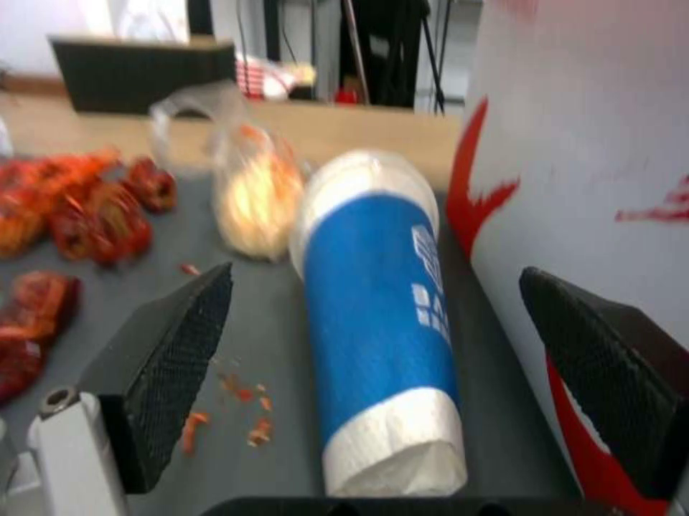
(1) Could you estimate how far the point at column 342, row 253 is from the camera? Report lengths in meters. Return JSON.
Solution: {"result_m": 0.171}
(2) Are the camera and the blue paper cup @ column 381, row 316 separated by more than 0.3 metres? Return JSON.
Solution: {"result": false}
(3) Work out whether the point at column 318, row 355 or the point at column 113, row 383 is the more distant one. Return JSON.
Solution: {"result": "point at column 318, row 355"}
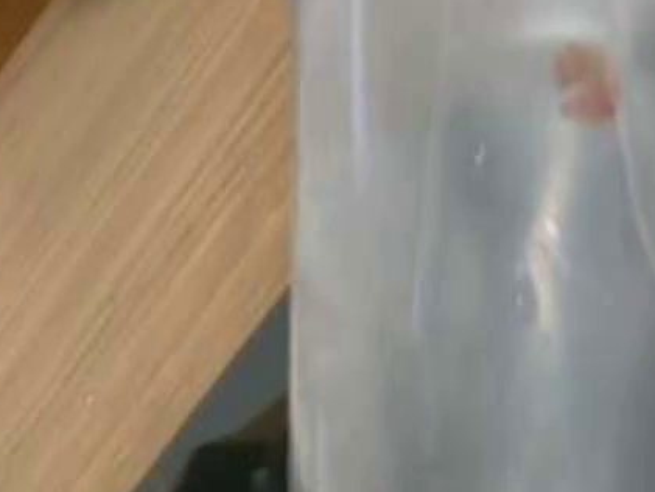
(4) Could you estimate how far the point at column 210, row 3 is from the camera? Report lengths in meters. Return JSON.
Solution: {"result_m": 0.285}
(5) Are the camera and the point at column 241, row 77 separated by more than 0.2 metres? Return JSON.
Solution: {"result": true}
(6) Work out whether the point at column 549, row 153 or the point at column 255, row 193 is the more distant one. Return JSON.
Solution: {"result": "point at column 255, row 193"}
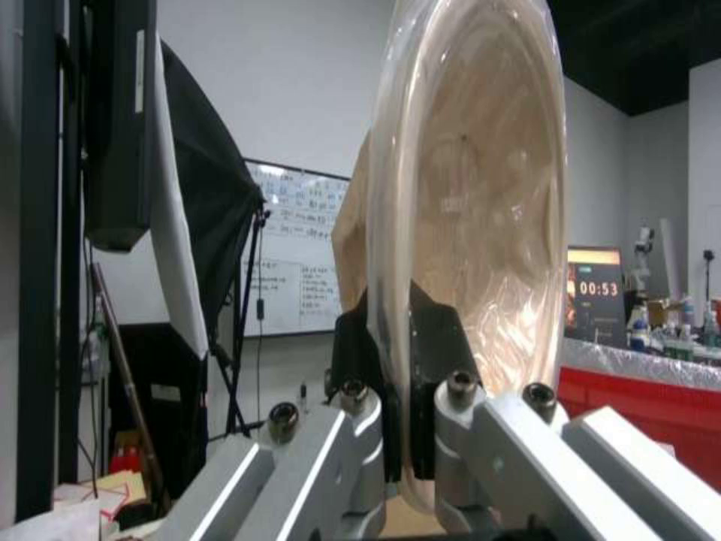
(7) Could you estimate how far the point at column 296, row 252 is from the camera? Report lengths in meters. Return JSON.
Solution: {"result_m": 2.556}
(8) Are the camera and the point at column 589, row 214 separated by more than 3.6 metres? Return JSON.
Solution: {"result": true}
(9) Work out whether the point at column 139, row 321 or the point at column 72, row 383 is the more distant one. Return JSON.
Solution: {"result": "point at column 139, row 321"}
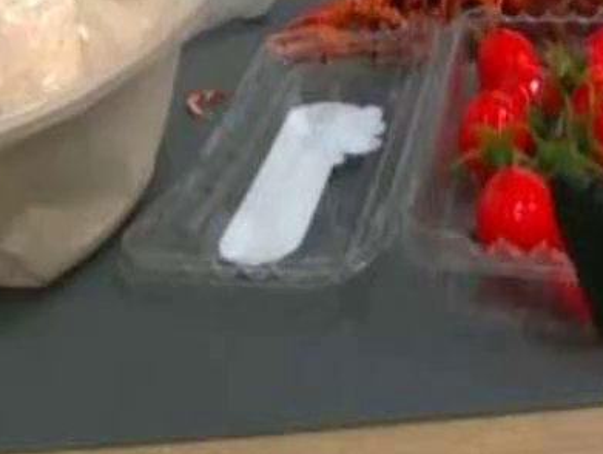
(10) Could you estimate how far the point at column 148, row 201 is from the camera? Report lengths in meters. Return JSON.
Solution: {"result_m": 0.332}
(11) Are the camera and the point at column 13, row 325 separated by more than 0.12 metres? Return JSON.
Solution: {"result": true}
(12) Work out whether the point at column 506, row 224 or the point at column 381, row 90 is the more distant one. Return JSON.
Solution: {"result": "point at column 381, row 90"}
